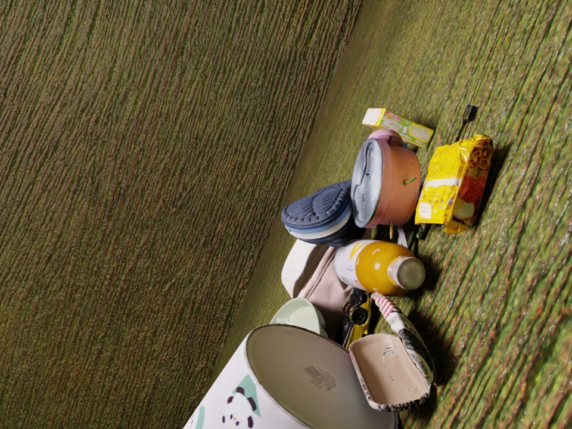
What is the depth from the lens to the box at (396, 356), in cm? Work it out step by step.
Opposite edges: (371, 294), (417, 405)
Real span across the line of sight: about 12.8 cm
Span in pixels = sqrt((417 - 371)^2 + (405 - 294)^2) = 120 px
Focal length: about 550 px
Depth = focal length * real span / span in pixels = 550 * 12.8 / 120 = 58.7 cm
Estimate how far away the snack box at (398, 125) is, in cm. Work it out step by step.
Opposite edges: (365, 113), (430, 140)
Real span across the line of sight: about 11.4 cm
Span in pixels = sqrt((430 - 365)^2 + (140 - 113)^2) = 70 px
Depth = focal length * real span / span in pixels = 550 * 11.4 / 70 = 89.6 cm
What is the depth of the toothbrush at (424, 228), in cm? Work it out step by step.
Opposite edges: (473, 104), (418, 239)
Real span across the line of sight: about 18.7 cm
Span in pixels = sqrt((473 - 418)^2 + (239 - 104)^2) = 146 px
Depth = focal length * real span / span in pixels = 550 * 18.7 / 146 = 70.4 cm
